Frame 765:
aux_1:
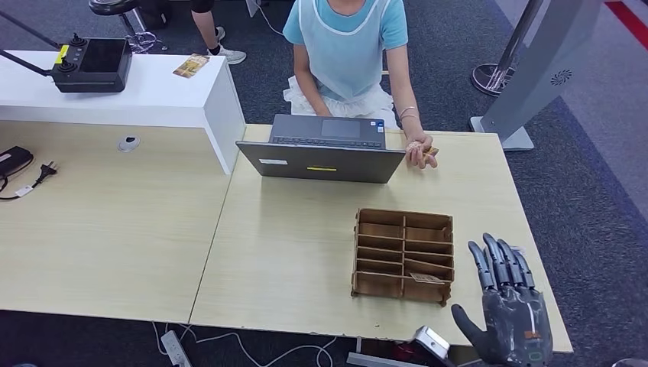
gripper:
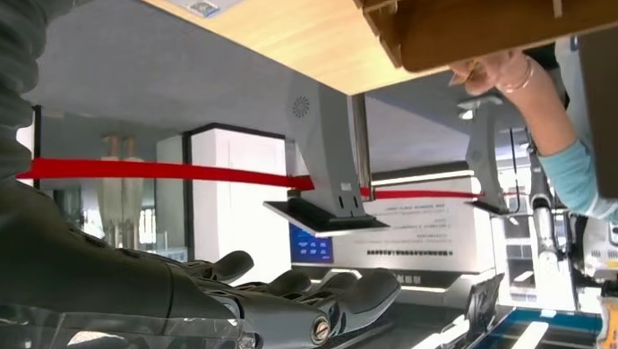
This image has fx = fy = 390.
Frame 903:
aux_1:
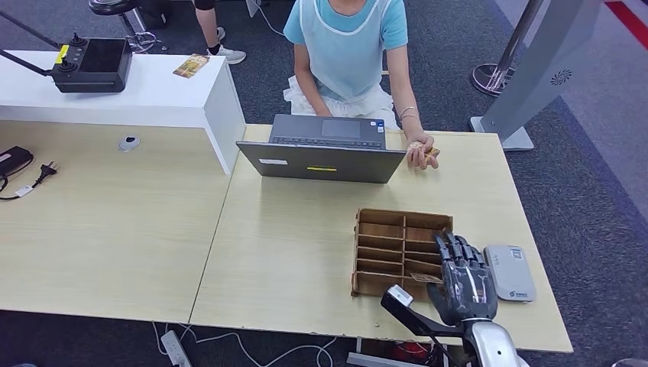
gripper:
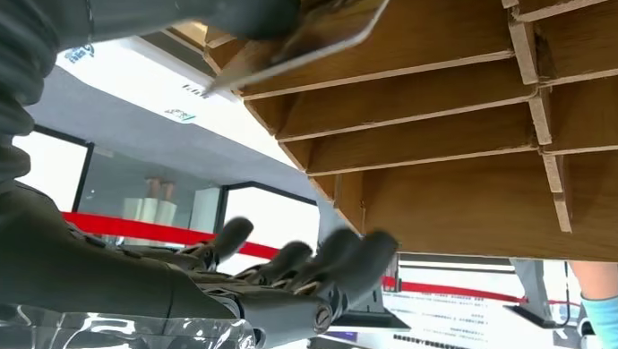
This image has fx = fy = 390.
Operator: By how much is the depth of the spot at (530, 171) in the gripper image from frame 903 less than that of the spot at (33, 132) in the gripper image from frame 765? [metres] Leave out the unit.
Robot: 2.66
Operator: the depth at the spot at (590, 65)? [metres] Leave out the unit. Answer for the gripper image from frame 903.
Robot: 0.11
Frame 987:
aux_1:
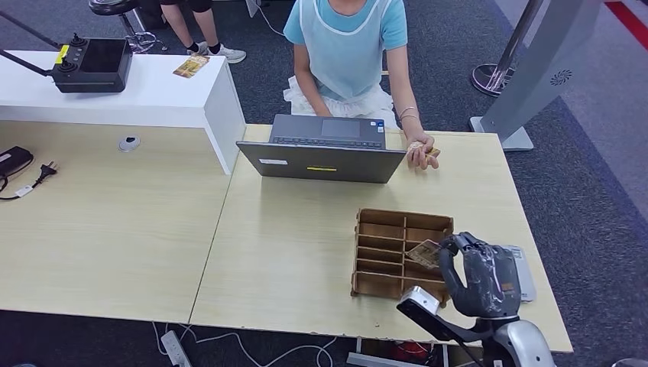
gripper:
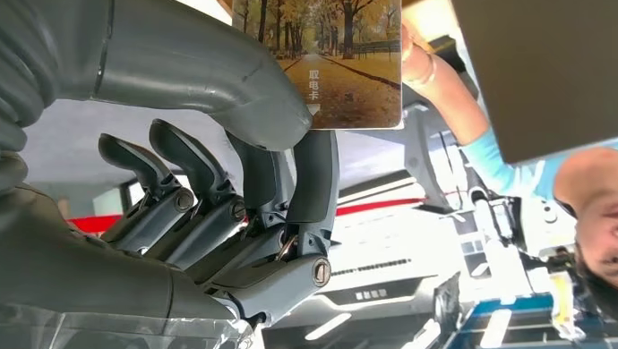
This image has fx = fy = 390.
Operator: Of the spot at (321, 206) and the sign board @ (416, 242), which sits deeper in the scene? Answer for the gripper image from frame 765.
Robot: sign board @ (416, 242)
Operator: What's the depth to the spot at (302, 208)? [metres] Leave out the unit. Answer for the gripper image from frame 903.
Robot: 4.16
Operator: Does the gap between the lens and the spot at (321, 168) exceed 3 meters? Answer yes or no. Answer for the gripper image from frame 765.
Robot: no
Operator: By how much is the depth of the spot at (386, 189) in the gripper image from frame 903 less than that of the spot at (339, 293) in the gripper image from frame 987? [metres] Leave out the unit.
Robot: 8.32
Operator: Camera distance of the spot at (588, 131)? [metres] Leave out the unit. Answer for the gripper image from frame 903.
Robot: 0.13
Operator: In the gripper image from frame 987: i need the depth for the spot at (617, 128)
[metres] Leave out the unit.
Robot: 0.24
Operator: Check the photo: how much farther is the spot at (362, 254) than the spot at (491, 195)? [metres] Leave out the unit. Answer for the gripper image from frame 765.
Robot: 5.48
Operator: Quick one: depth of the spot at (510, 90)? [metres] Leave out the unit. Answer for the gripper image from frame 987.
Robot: 0.28
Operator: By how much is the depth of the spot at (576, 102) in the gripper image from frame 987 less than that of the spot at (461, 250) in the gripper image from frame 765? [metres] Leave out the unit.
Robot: 7.39
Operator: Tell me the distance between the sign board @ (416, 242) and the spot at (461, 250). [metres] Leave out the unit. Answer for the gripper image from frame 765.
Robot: 0.91
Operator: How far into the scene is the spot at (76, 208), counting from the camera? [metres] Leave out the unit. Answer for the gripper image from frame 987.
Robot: 3.69
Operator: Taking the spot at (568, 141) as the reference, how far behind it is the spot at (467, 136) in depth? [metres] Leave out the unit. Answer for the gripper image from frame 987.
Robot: 0.56
